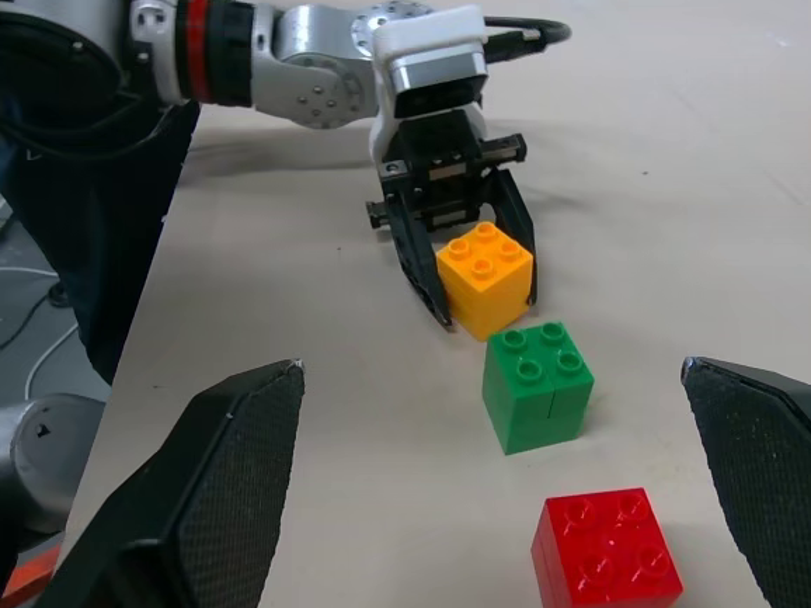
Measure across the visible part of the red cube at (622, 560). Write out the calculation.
True span ≈ 4.1 cm
Opposite edges: (538, 577), (669, 551)
Apparent span = √((669 - 538)² + (577 - 551)²) = 134 px
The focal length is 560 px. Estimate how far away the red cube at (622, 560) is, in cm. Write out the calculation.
Depth = focal length · true span / apparent span = 560 · 4.1 / 134 = 17.1 cm
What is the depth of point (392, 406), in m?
0.232
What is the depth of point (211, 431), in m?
0.069
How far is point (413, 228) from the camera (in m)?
0.269
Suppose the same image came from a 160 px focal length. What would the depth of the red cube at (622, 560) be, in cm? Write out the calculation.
Depth = focal length · true span / apparent span = 160 · 4.1 / 134 = 4.9 cm
